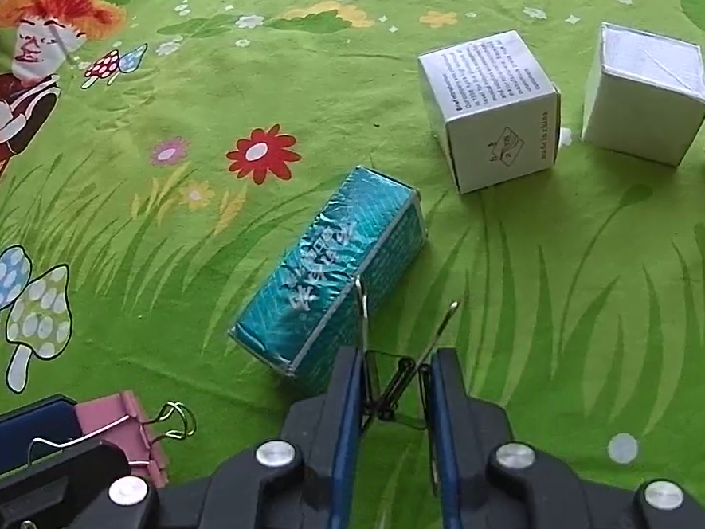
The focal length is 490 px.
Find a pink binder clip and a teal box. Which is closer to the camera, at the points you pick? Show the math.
Pink binder clip: pixel (114, 418), depth ≈ 12.4 cm
Teal box: pixel (366, 231), depth ≈ 14.8 cm
Compare the depths: 12.4 < 14.8
Answer: pink binder clip
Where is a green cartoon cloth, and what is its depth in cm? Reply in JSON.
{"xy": [110, 155], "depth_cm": 24.3}
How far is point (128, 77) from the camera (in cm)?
28.5
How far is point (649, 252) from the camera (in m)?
0.160
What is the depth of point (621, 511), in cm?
6.7
